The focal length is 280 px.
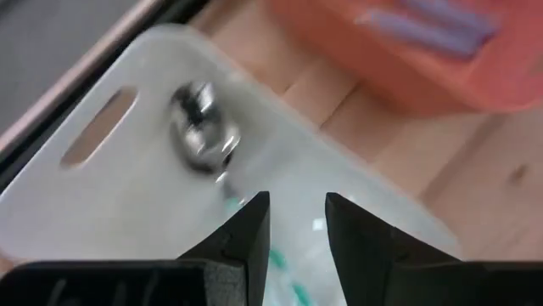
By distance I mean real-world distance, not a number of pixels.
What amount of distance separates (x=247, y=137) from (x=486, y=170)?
0.619ft

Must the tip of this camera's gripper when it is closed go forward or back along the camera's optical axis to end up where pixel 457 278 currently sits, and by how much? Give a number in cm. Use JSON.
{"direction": "back", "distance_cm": 6.9}

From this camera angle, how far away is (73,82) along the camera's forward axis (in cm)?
20.1

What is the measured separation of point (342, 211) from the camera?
8.6cm

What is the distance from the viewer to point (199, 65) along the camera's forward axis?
0.149 meters

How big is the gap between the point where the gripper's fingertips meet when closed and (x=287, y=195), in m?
0.098

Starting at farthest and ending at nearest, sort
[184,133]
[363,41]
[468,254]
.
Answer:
[468,254]
[184,133]
[363,41]

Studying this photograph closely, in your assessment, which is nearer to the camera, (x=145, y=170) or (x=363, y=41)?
(x=363, y=41)

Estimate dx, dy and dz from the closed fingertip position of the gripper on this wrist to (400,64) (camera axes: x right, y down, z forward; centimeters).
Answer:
(6.0, -7.0, 4.2)

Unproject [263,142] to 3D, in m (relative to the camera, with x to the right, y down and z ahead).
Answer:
(-0.008, -0.010, 0.210)

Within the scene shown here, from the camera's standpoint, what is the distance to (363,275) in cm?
7.2

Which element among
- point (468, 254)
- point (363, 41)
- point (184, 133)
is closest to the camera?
point (363, 41)

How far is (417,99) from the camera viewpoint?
17.8 cm

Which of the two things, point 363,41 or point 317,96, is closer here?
point 363,41

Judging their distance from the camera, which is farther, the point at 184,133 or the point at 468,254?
the point at 468,254

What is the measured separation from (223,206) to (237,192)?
1.4cm

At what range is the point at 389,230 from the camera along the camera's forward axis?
7.2 cm

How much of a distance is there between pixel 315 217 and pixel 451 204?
4.21 inches

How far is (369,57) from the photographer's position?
0.169 metres

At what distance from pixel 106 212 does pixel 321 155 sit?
6.16 inches

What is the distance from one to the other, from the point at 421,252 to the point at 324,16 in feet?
0.469

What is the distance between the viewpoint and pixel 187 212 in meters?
0.202

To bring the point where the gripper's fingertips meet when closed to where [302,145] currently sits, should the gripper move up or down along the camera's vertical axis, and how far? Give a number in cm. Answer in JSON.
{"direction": "up", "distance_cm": 2.7}

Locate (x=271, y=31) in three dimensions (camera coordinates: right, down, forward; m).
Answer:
(-0.002, -0.099, 0.220)

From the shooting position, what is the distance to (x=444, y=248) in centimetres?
20.8

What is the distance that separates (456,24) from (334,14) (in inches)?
5.11

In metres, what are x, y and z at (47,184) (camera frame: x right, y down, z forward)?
(-0.115, 0.014, 0.139)
